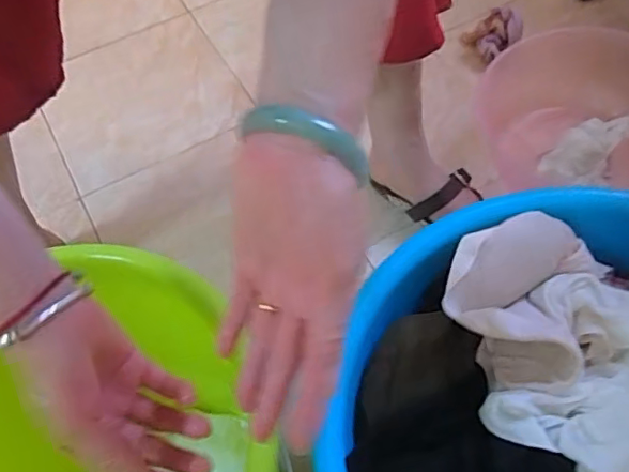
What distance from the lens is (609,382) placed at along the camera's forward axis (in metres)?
0.490

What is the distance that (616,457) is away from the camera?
412mm

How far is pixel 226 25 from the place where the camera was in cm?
110.1

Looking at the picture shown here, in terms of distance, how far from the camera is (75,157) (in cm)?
94.4

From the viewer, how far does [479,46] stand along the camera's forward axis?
969 millimetres

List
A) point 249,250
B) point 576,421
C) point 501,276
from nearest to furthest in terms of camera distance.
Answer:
point 249,250
point 576,421
point 501,276

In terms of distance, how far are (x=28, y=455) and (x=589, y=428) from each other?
1.860ft

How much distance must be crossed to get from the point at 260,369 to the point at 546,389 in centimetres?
25.5

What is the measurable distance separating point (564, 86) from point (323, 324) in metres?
0.831

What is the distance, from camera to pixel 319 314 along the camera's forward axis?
0.969ft

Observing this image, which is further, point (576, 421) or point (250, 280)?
point (576, 421)

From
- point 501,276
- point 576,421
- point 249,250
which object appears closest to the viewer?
point 249,250

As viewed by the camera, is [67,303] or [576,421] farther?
[576,421]

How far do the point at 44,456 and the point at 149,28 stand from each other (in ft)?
2.480

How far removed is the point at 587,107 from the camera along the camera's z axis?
0.929 meters

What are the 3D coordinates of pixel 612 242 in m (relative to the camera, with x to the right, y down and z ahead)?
(0.308, 0.008, 0.607)

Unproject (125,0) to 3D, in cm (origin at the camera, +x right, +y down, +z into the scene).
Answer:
(-34.0, -42.1, 115.9)

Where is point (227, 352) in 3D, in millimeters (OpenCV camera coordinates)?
(-51, 71, 356)

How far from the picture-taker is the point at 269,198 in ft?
0.970

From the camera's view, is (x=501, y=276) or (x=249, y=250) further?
(x=501, y=276)

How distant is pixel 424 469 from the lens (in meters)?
0.476

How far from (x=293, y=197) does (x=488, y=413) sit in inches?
11.37

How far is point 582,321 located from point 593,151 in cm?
34.2
